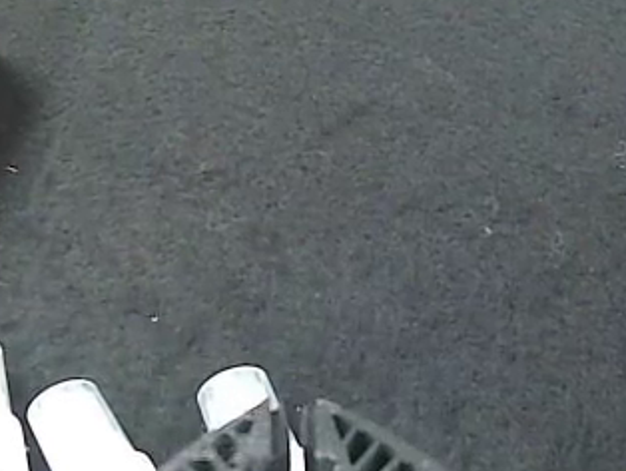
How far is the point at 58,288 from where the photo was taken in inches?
9.85

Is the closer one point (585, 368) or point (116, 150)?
point (585, 368)

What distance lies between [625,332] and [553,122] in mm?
72

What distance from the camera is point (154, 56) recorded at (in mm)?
300

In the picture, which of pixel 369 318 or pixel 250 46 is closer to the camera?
pixel 369 318

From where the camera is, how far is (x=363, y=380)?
0.22 meters

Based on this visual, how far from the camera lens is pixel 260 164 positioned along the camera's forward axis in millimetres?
269

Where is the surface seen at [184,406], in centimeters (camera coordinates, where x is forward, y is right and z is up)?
(22.5, -3.2, -4.3)

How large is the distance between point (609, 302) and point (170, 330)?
115 millimetres

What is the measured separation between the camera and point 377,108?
277 mm

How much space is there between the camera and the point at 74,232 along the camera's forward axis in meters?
0.26

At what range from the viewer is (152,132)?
0.28 m

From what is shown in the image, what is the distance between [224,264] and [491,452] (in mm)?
89

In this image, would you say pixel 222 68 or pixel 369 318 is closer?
pixel 369 318

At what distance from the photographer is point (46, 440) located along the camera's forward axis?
21.3 cm

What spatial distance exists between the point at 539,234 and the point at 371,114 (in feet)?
0.21

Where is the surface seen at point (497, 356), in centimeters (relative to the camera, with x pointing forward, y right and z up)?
(22.3, 4.6, -3.0)

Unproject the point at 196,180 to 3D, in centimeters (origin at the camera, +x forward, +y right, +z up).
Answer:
(26.8, -3.4, 1.6)

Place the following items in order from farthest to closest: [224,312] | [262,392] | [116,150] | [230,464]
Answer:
[116,150] > [224,312] > [262,392] > [230,464]

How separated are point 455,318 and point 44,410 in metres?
0.10

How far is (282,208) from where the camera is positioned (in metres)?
0.26

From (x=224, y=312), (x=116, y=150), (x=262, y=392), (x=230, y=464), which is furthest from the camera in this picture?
(x=116, y=150)

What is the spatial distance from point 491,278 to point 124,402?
3.94 inches
